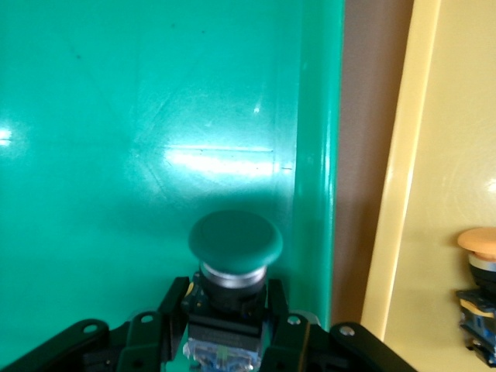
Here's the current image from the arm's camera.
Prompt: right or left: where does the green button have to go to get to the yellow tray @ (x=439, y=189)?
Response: Right

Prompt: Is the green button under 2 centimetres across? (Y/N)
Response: N

